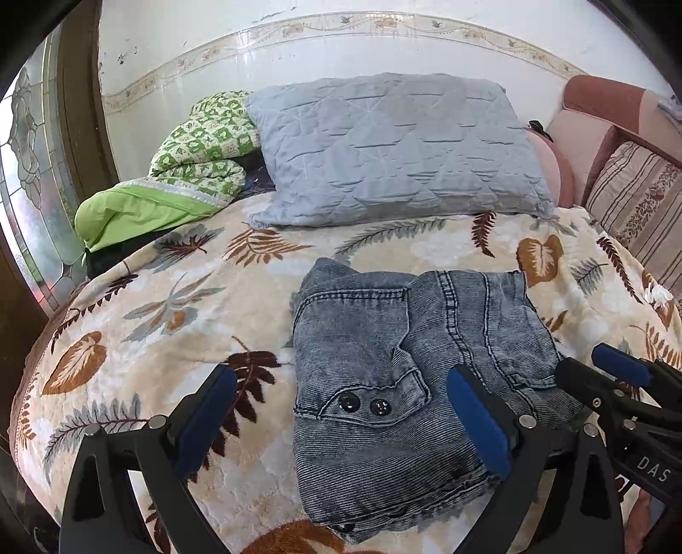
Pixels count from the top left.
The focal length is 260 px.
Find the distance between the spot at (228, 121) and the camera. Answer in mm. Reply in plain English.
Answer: The distance from the camera to the spot at (228, 121) is 505 mm.
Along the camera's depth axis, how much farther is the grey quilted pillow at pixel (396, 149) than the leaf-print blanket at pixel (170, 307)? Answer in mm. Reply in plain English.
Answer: Subtracting the depth of the leaf-print blanket at pixel (170, 307) from that of the grey quilted pillow at pixel (396, 149) gives 114 mm.
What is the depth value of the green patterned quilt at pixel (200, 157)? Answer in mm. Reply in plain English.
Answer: The green patterned quilt at pixel (200, 157) has a depth from the camera of 469 mm.
